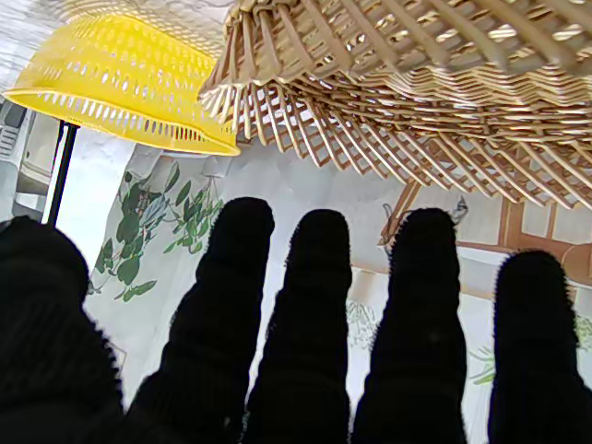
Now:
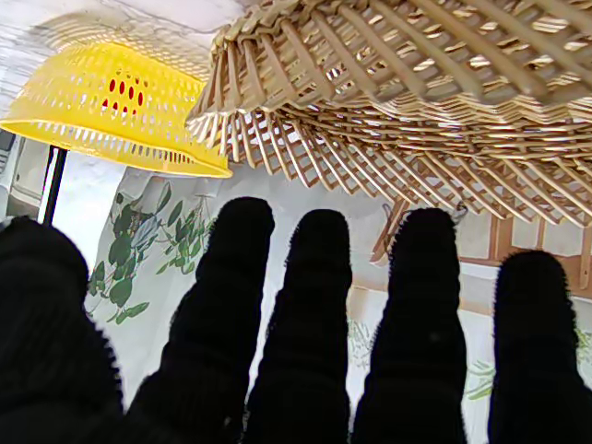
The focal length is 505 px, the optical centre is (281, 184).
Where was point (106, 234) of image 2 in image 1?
[114, 212]
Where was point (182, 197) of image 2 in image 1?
[190, 177]
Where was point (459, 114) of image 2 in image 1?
[475, 95]
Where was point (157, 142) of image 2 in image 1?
[166, 116]
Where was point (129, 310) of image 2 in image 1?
[136, 288]
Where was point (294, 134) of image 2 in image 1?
[307, 113]
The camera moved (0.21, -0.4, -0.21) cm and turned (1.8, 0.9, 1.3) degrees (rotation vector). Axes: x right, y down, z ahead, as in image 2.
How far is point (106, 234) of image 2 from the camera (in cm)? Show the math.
Same point in image 1: (114, 212)
Lens distortion: small
Without the rotation = (114, 212) rotated by (-1.8, -0.9, -1.3) degrees = (106, 232)
Disparity in y = 232 - 234 = -2 px, too small to triangulate
Estimated depth ≈ 117.4 cm
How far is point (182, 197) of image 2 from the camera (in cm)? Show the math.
Same point in image 1: (190, 177)
Lens distortion: small
Without the rotation = (190, 177) rotated by (-1.8, -0.9, -1.3) degrees = (182, 195)
Disparity in y = 195 - 197 = -2 px, too small to triangulate
Estimated depth ≈ 105.1 cm
